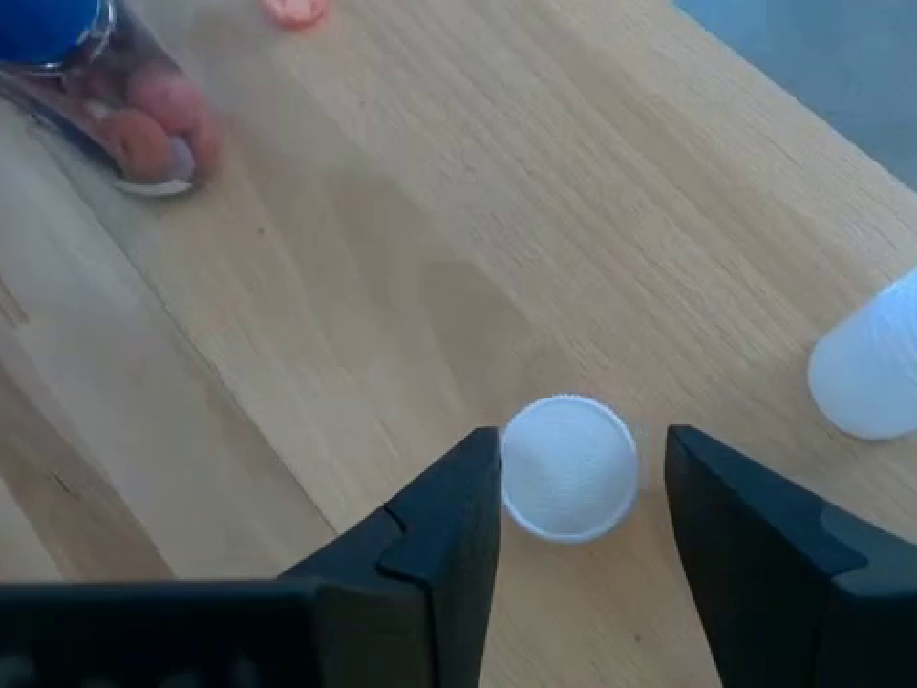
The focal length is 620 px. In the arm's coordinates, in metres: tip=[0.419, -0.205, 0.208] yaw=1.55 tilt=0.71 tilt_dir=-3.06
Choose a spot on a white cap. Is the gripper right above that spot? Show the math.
White cap: at (570, 465)
Where the gripper would land: (593, 454)
Error right in the picture ≈ -0.004 m
Error up in the picture ≈ -0.002 m
Picture right, in the arm's axes = (cos(yaw), sin(yaw)) = (cos(1.55), sin(1.55)) = (0.021, 1.000)
Picture up, in the arm's axes = (-sin(yaw), cos(yaw)) = (-1.000, 0.021)
Move = error right · picture right + error up · picture up = -0.004 · (0.021, 1.000) + (-0.002) · (-1.000, 0.021) = (0.002, -0.004) m
Target = tip + move = (0.419, -0.205) + (0.002, -0.004) = (0.421, -0.209) m
Distance to move = √(0.002² + (-0.004)²) = 0.004 m
Lined up (within 0.02 m)? 0.004 < 0.02, so yes
